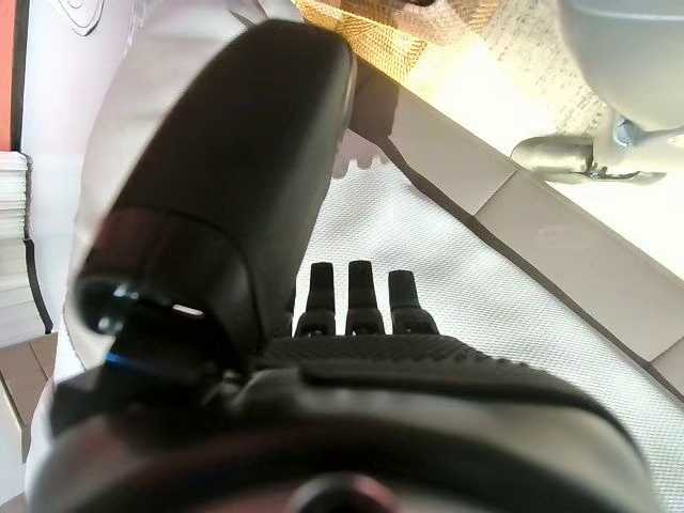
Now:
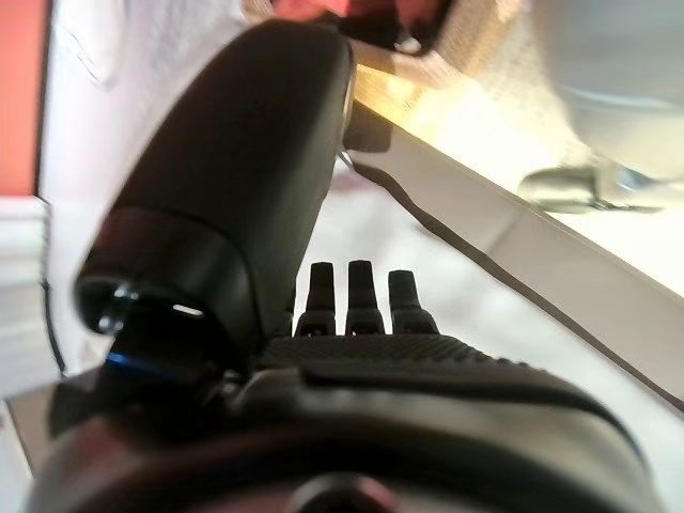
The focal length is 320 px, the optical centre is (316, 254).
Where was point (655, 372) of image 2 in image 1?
[644, 347]
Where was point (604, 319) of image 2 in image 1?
[597, 292]
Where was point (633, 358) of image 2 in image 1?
[622, 332]
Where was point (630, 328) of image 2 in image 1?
[622, 303]
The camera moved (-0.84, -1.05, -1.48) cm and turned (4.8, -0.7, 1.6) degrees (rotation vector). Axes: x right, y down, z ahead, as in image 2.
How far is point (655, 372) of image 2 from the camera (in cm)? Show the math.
In image 1: (644, 347)
Lens distortion: small
Without the rotation = (644, 347) rotated by (-4.8, 0.7, -1.6) degrees = (664, 369)
Shift in x = 664 - 655 = 9 px, too small to triangulate
Depth ≈ 36.7 cm
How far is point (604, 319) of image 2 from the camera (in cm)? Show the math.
In image 1: (597, 292)
Lens distortion: small
Without the rotation = (597, 292) rotated by (-4.8, 0.7, -1.6) degrees = (609, 312)
Shift in y = 312 - 319 = -7 px, too small to triangulate
Depth ≈ 39.4 cm
